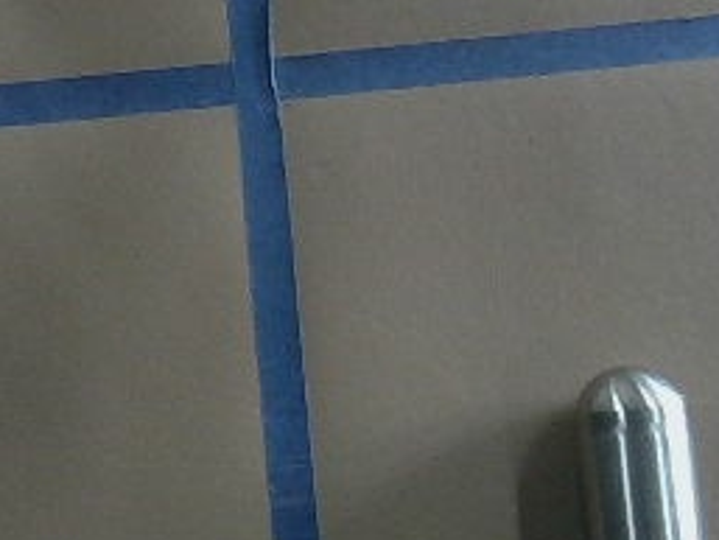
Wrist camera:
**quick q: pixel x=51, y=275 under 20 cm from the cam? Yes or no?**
No

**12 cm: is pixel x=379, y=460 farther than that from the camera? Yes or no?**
Yes

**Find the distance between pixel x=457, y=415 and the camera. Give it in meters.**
Roughly 0.286 m

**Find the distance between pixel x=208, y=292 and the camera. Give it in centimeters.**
Roughly 28.9 cm

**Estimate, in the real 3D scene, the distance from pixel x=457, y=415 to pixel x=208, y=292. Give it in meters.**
Roughly 0.061 m

